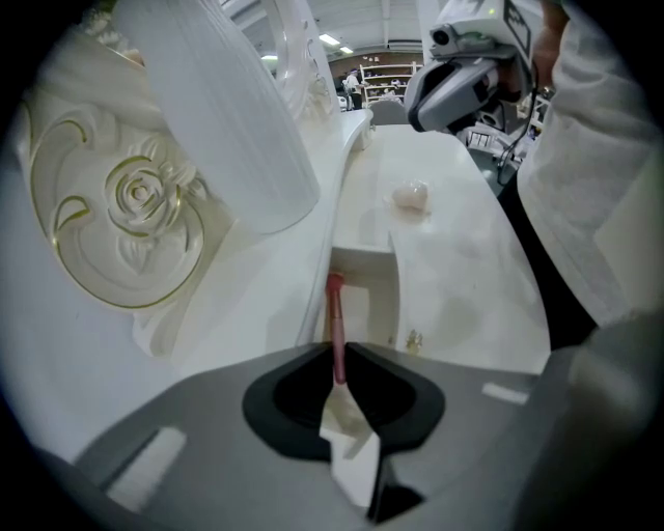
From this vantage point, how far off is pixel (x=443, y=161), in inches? Approx. 11.7in.
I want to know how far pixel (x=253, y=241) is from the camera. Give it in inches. Approx. 5.8in.
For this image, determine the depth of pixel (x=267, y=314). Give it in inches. Approx. 4.1in.
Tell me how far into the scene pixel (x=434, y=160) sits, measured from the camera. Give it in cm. Approx. 30.4cm.
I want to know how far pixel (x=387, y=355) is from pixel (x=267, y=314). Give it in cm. Approx. 8.4cm.
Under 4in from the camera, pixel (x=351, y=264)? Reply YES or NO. NO.
